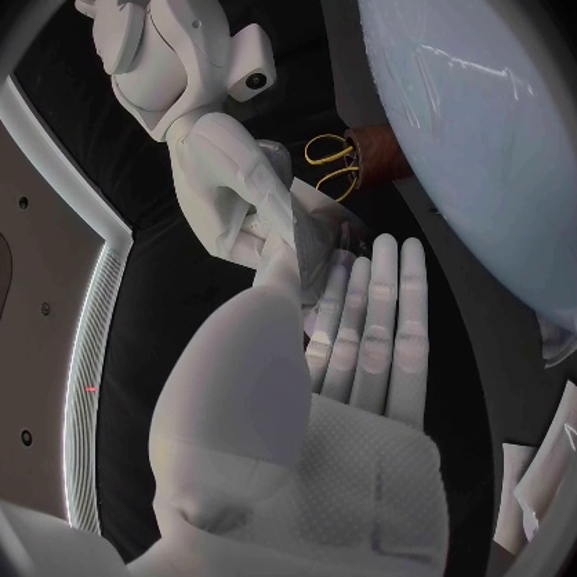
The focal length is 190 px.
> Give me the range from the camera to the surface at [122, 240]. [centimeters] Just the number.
117.6
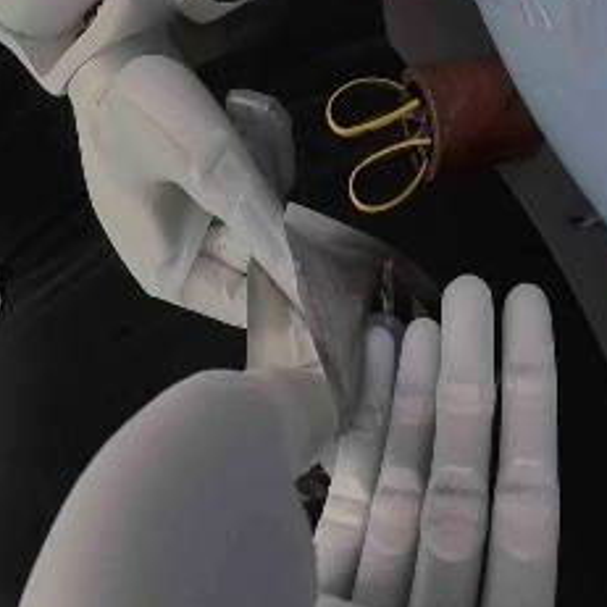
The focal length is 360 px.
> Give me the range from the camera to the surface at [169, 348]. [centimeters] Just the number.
81.7
